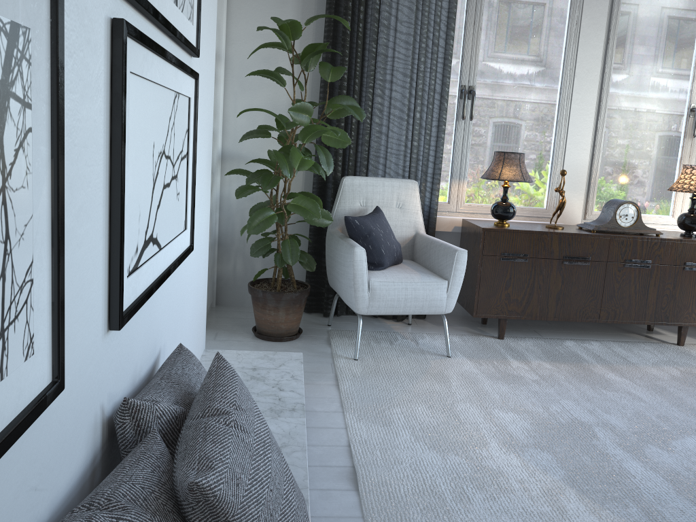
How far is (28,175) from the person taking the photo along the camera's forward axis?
2.16ft

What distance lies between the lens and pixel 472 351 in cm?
302

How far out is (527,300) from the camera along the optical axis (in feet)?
10.5

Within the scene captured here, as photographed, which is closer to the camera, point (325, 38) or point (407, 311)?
point (407, 311)

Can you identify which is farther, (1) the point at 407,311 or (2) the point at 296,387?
(1) the point at 407,311

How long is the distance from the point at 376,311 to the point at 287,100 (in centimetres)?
136

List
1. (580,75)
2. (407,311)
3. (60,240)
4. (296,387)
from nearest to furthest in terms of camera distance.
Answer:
1. (60,240)
2. (296,387)
3. (407,311)
4. (580,75)

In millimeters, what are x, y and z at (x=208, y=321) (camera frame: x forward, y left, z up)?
(3238, 751, -453)

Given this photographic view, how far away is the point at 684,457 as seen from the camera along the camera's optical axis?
81.4 inches

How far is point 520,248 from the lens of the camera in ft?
10.3

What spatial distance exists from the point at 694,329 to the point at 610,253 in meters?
1.06

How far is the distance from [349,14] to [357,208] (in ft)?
3.40

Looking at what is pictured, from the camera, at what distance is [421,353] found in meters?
2.95

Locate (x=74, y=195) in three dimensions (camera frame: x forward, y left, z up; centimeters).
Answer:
(85, 38, 6)

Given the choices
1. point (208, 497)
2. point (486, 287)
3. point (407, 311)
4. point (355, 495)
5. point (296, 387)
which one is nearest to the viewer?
point (208, 497)

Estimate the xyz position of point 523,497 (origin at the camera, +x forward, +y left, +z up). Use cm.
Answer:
(175, -51, -76)

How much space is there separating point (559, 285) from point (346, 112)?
1.46 metres

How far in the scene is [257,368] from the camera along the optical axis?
7.26 ft

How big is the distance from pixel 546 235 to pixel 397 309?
940 millimetres

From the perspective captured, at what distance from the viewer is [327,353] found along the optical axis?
9.43 feet

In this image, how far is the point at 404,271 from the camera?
2923mm

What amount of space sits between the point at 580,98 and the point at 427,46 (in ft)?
3.25

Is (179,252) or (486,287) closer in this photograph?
(179,252)
